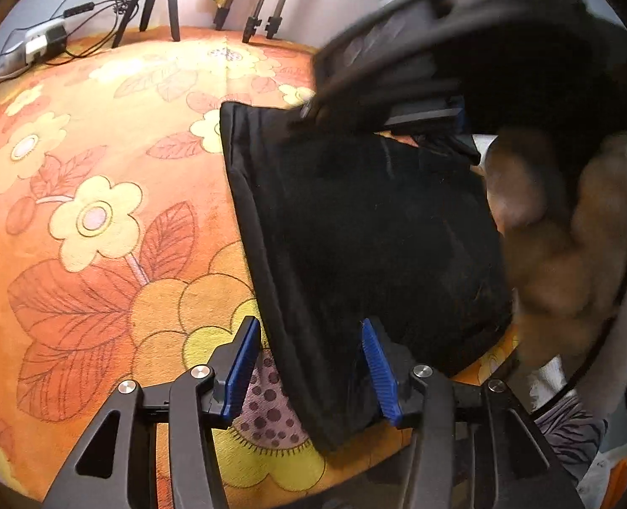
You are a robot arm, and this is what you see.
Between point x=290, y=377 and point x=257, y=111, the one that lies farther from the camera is point x=257, y=111.
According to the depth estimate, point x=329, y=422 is 5in from the camera.
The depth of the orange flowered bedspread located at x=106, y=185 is 5in.
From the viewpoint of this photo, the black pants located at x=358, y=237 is 7in away.
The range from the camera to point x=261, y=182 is 7in.
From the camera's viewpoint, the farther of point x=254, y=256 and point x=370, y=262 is point x=370, y=262.
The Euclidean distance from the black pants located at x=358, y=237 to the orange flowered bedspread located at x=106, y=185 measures 7in.
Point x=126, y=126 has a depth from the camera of 6in.
